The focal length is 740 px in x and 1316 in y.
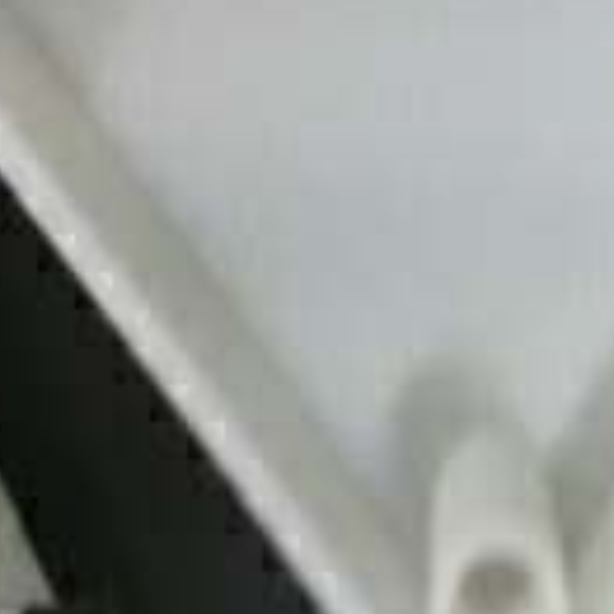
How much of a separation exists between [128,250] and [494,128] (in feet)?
0.29

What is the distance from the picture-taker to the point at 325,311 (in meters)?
0.19

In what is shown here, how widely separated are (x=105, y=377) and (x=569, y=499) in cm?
12.6

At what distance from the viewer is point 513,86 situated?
0.569ft

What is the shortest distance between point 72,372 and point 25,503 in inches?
1.12

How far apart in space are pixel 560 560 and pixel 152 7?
0.13 m

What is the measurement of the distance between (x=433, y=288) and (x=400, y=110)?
27 millimetres

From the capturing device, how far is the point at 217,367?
0.580 ft

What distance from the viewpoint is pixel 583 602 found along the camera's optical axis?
0.18 meters

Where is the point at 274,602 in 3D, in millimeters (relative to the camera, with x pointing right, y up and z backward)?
(-9, -47, -213)

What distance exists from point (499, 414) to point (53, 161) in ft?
0.37

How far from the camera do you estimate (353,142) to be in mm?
182

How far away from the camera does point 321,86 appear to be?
18.1cm

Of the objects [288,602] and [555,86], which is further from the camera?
[288,602]

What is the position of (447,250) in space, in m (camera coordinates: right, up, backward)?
(0.035, 0.008, -0.184)

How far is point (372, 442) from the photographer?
0.648 feet

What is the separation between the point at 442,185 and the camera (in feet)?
0.59

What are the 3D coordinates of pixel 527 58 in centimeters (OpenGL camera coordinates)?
(5.2, 3.3, -17.2)

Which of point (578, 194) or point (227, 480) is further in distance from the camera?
point (227, 480)

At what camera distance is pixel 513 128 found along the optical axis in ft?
0.58
